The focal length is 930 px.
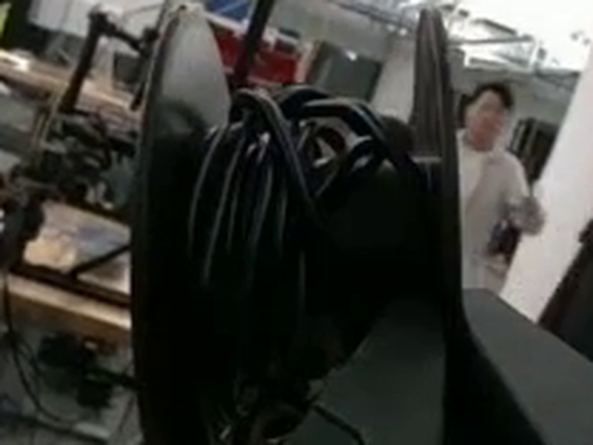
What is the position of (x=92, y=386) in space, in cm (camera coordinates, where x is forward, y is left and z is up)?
(336.6, 71.6, -57.7)

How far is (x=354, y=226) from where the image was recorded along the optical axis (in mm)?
116

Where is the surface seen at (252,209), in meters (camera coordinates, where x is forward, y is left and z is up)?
(0.118, 0.005, 0.002)

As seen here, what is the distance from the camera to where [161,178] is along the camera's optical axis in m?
0.117

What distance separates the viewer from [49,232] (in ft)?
8.048

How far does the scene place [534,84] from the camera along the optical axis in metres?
5.845

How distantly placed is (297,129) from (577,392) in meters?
0.059

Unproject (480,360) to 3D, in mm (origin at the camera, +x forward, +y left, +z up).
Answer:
(85, -17, -13)

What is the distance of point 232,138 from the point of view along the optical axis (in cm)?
12.1

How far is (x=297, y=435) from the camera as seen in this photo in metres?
0.071

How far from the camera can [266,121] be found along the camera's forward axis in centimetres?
12.0

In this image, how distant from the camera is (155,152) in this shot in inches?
4.58

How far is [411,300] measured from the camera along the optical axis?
0.325 ft
